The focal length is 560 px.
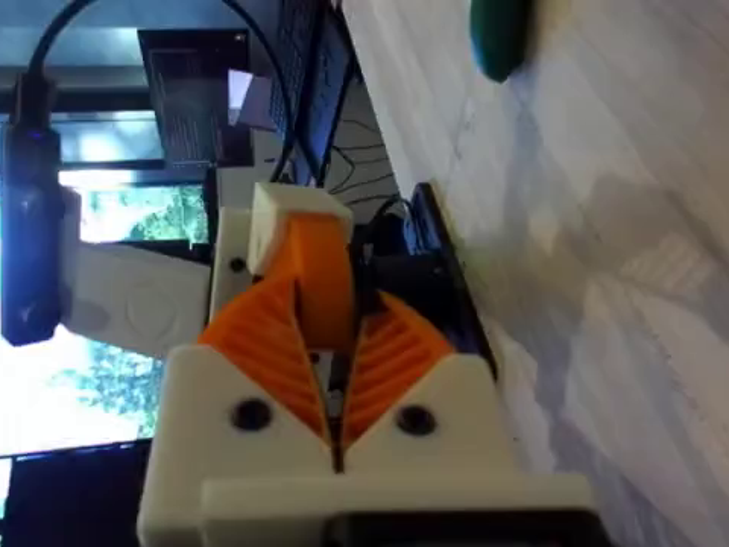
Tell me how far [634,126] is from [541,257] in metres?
0.101

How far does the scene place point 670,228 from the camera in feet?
0.793

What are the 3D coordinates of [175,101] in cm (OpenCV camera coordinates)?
(-69.3, -63.3, 198.3)

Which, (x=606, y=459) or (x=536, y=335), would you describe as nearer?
(x=606, y=459)

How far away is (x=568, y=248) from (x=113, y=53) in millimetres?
3482

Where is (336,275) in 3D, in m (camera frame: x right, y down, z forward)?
(-0.009, 0.001, 0.180)

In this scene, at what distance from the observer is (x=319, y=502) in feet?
0.341

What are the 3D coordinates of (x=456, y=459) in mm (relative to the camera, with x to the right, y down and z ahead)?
(20, 41, 124)

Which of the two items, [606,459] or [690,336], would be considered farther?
[606,459]

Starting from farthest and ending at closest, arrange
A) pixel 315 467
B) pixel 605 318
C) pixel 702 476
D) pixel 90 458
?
pixel 90 458 → pixel 605 318 → pixel 702 476 → pixel 315 467

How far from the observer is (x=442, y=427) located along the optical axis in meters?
0.133

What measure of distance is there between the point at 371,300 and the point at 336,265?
0.054 ft

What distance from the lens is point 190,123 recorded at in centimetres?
206.9

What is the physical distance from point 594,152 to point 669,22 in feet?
0.221

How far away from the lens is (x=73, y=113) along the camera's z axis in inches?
128.98

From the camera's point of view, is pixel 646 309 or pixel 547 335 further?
pixel 547 335

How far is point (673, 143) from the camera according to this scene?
9.32 inches

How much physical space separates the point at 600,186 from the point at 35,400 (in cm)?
328.8

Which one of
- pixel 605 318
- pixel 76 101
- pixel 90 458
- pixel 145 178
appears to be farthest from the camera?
pixel 145 178

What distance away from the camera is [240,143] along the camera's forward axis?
2182 mm

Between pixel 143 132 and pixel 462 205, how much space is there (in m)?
3.478

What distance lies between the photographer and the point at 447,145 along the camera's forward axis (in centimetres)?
46.7

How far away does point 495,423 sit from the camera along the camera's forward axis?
0.444ft
